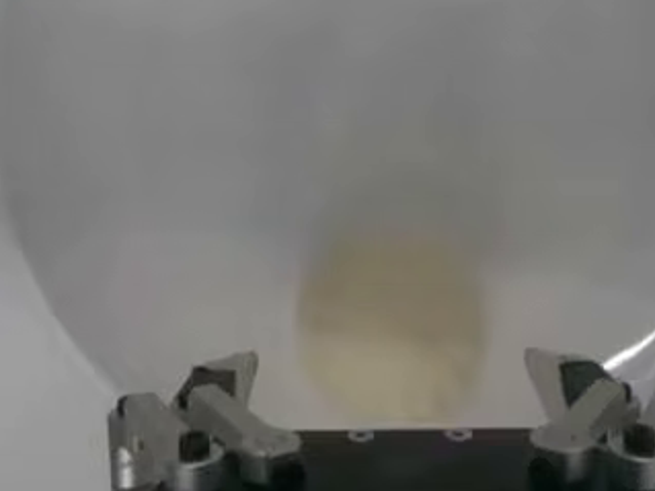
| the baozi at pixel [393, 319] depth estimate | 12 inches |
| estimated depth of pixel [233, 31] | 10 inches |
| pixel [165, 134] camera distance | 10 inches |
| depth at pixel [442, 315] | 12 inches |
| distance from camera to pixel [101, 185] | 10 inches |
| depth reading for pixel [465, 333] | 12 inches |
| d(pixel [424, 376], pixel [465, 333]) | 1 inch |
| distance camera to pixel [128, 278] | 11 inches |
